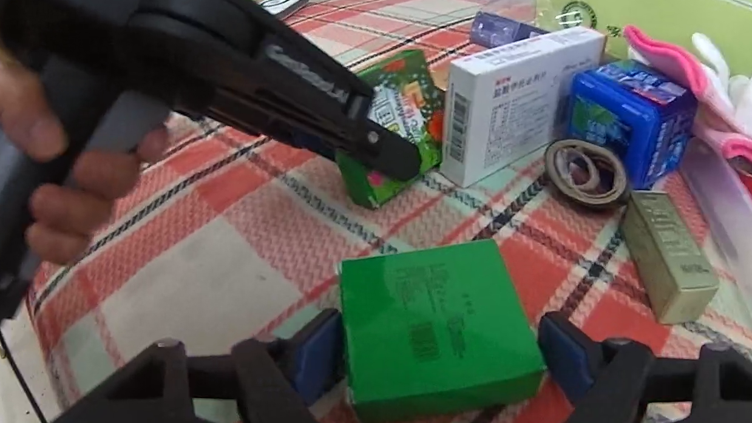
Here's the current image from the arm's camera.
If the tape roll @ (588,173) were knocked straight sideways toward the farther of the photo's left and right edges, which edge would it head for, right or left?
left
If a hand at the photo's centre reaches for the tape roll, does it go left or right?
right
